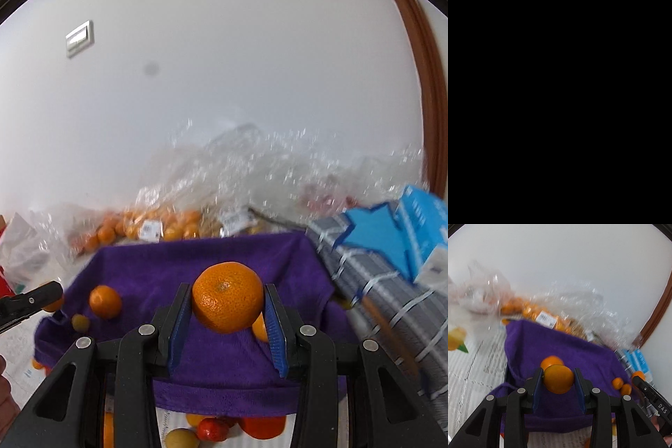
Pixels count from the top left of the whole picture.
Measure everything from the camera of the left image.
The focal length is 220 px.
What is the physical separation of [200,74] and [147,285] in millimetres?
383

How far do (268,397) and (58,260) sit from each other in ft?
1.479

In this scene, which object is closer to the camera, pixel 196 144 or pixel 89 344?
pixel 89 344

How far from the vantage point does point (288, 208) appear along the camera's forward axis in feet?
1.085

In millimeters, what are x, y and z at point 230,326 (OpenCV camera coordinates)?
(3, 50, 95)

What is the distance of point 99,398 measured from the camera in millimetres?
45

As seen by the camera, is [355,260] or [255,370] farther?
[355,260]

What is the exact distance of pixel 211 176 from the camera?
39.3cm

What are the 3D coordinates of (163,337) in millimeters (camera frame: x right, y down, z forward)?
(-23, 43, 71)

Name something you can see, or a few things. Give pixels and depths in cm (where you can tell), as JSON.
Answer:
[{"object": "small yellowish fruit", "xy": [80, 322], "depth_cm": 20.1}, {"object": "blue box", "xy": [433, 227]}, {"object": "dimpled mandarin", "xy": [227, 296], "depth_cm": 9.8}, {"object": "purple cloth", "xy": [177, 264], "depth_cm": 30.1}]

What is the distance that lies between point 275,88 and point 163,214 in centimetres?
32.1

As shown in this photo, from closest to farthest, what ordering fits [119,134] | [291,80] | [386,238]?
1. [386,238]
2. [291,80]
3. [119,134]

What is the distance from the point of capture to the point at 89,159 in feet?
1.427

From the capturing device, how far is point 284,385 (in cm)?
13.0

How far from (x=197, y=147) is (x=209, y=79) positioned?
0.463 ft

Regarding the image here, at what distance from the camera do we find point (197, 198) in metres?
0.389

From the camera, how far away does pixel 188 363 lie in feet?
0.548

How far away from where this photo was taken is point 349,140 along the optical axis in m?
0.361
